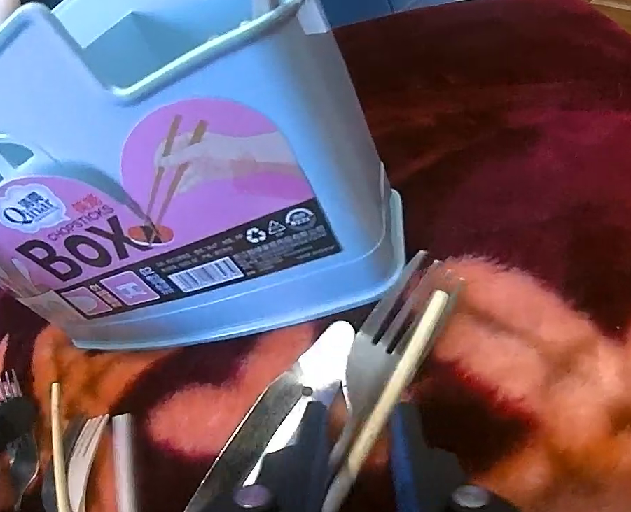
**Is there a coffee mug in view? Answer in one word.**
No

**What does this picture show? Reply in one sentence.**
A robot's or hand-held gripper is near forks, chopsticks and other utensils lying on a red and orange fuzzy cloth, beside a light blue plastic box with a pink label.

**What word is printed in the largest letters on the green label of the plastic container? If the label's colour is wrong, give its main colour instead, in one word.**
Pink

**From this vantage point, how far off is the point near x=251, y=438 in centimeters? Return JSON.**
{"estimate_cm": 12.7}

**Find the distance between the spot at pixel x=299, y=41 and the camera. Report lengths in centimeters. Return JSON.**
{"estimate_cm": 9.6}

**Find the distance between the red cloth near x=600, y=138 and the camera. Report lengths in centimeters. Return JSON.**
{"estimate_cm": 16.4}

